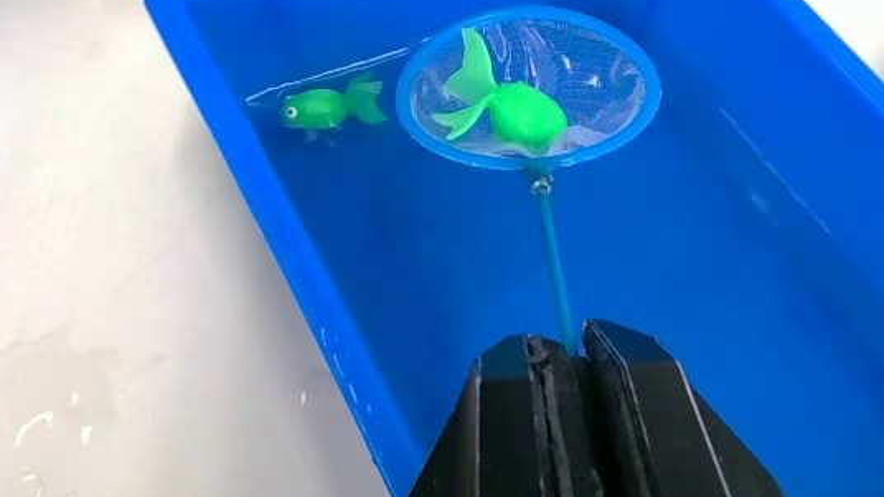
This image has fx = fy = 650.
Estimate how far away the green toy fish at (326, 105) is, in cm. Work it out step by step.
Physical size ≈ 3.6 cm
Edge pixels: (283, 113), (377, 97)
Apparent size = √((377 - 283)² + (113 - 97)²) = 95 px
Distance from the camera = focal length · physical size / apparent size = 650 · 3.6 / 95 = 24.6 cm
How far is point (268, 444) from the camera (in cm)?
21.7
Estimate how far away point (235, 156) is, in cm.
17.5
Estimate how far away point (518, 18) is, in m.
0.188
